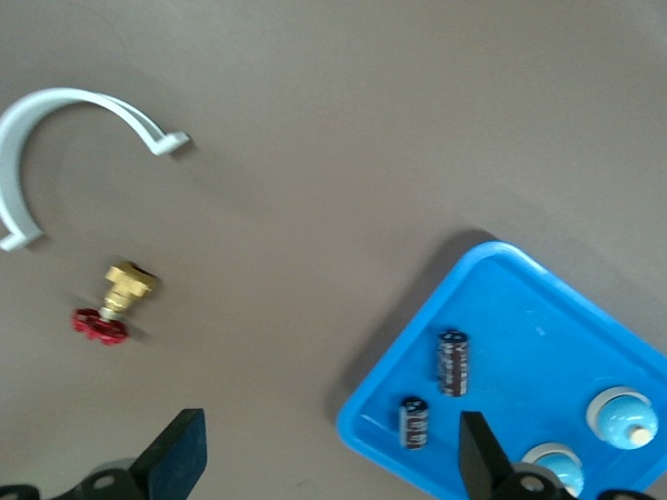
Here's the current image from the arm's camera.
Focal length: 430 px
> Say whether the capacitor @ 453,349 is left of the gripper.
Nope
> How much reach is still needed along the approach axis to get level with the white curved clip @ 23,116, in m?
0.217
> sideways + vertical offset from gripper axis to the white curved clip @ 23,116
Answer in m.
0.277 left; 0.177 up
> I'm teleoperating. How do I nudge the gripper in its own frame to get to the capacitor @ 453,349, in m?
0.100 right; 0.035 down; 0.250 forward
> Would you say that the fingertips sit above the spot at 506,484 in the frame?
Yep
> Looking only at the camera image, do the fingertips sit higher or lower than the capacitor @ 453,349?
Lower
